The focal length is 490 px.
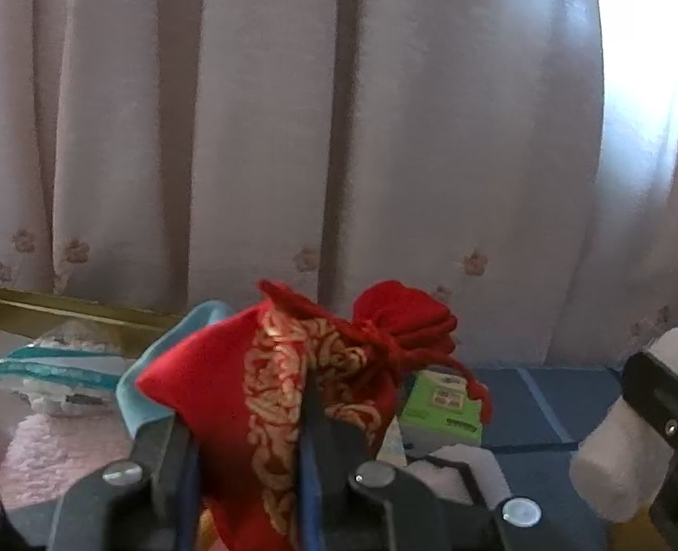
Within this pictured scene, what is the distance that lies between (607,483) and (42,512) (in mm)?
165

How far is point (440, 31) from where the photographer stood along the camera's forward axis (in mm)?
280

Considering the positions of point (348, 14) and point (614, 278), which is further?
point (614, 278)

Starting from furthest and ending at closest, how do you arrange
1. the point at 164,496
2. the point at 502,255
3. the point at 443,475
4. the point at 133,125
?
the point at 502,255, the point at 133,125, the point at 443,475, the point at 164,496

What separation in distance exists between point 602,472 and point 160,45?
0.326 meters

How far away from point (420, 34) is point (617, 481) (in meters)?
0.268

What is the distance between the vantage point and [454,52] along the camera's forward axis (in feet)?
0.936

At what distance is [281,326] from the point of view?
0.390 feet

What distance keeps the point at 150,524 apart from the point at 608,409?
0.370 m

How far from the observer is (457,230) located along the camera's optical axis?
338 mm

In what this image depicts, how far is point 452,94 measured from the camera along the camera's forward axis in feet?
0.973

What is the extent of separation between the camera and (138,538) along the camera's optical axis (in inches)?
2.50

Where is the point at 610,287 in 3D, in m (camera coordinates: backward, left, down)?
(-0.374, -0.241, 0.012)

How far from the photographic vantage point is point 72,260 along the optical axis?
307 mm

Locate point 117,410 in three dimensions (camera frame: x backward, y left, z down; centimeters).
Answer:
(-18.9, 9.5, 6.1)

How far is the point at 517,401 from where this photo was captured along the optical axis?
335 mm

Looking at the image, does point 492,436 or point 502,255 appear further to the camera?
point 502,255
